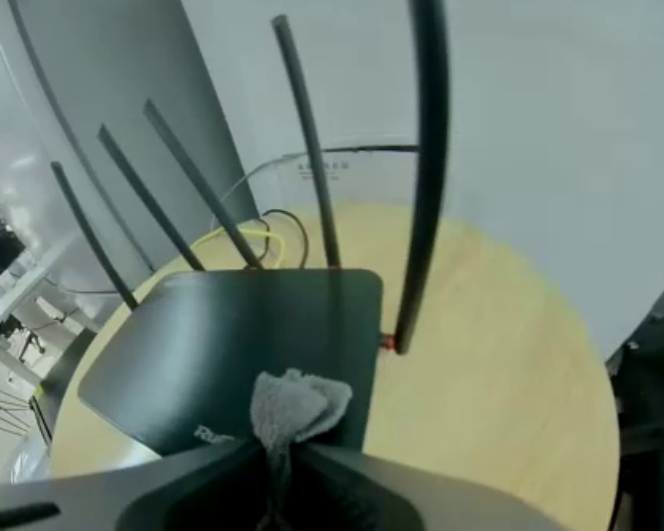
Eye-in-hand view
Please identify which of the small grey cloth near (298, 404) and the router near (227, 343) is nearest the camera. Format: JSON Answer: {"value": "small grey cloth"}
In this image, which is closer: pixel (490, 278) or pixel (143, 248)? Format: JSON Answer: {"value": "pixel (490, 278)"}
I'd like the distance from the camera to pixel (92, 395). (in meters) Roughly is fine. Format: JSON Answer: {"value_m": 0.11}
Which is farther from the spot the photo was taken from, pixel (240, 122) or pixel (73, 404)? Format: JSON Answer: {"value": "pixel (240, 122)"}
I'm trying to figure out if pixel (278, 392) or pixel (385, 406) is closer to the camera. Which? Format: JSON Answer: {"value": "pixel (278, 392)"}
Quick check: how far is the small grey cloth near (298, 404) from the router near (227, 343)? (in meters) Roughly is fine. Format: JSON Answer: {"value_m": 0.09}
